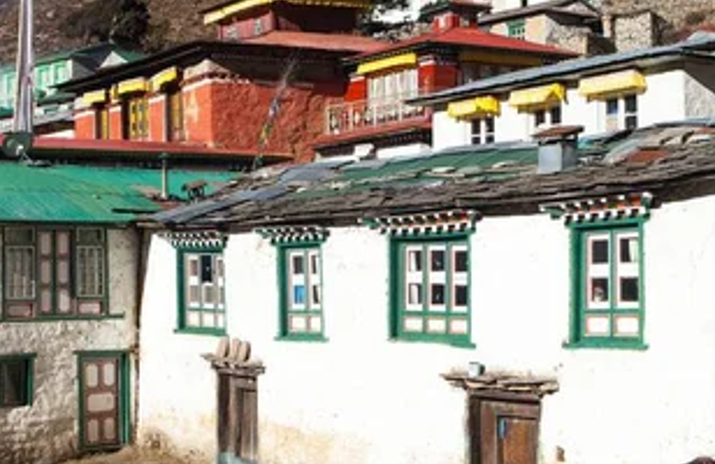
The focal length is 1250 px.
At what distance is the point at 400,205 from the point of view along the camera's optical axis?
60.1 feet

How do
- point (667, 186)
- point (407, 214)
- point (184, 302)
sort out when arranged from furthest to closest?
point (184, 302)
point (407, 214)
point (667, 186)

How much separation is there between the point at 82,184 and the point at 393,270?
9.07 metres

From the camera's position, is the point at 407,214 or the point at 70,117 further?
the point at 70,117

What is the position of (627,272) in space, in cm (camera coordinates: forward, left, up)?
(1591, -344, -52)

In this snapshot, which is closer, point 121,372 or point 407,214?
point 407,214

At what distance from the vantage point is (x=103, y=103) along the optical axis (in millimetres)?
41739

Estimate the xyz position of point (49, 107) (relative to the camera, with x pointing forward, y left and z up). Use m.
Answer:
(64.92, 15.92, 6.43)

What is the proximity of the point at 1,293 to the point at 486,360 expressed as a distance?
32.0ft

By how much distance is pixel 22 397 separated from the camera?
75.4 ft

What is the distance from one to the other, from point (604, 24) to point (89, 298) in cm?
5001

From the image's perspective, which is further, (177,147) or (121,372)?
(177,147)

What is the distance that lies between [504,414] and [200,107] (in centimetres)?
2077

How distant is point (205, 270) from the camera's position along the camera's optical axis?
75.1ft

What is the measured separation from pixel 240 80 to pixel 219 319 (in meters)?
15.2

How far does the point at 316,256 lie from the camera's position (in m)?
20.2

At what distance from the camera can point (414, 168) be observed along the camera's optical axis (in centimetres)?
2145

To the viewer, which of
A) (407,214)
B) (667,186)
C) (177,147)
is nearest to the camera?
(667,186)

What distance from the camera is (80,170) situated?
26659 millimetres

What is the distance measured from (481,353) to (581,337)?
172 cm

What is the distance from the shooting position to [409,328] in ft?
61.9

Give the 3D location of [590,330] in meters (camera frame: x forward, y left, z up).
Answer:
(16.32, -3.04, -1.28)

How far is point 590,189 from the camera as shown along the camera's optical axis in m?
15.7
